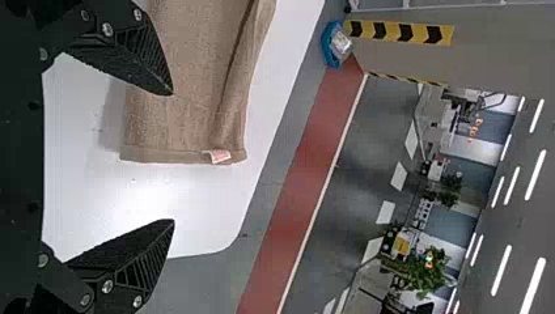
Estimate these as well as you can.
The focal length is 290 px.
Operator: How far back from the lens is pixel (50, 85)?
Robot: 0.21 m
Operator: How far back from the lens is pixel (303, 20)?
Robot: 0.46 m
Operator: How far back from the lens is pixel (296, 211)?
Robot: 2.65 m
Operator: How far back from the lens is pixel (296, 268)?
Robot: 3.07 m
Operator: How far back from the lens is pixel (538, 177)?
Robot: 6.51 m
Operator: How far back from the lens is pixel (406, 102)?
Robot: 5.25 m
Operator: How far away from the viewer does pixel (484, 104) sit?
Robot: 10.85 m
